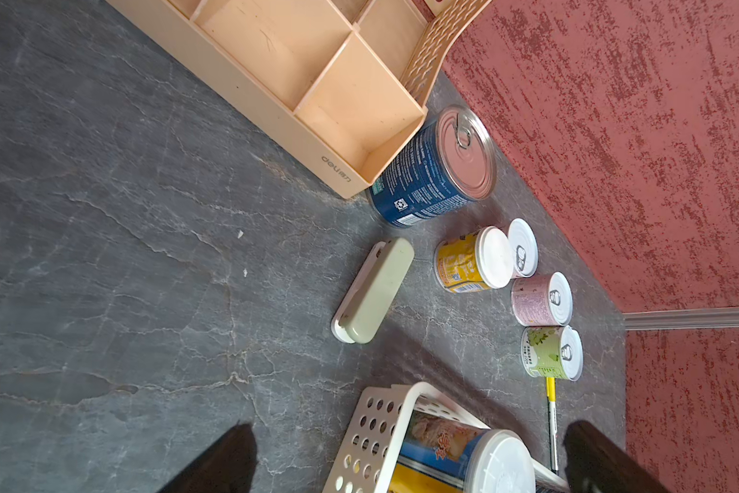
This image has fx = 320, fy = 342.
**Sanity check: how long is the yellow can at (x=475, y=261) really? No need to be exact. Tell me briefly.**
About 0.09 meters, I think.

**Can you estimate how wide the blue can at (x=440, y=173) actually is? No need to be exact. Tell me briefly.**
Just about 0.07 meters.

**Length of the blue can at (x=440, y=173) (longest side)? No need to be exact. Tell me briefly.**
Estimated 0.13 meters.

**the yellow can at (x=475, y=261) how wide
No need to be exact. Tell me briefly.**
It measures about 0.06 meters.

**Edge to edge, how wide is the green can at (x=552, y=344)? No need to be exact. Tell me briefly.**
The green can at (x=552, y=344): about 0.10 meters.

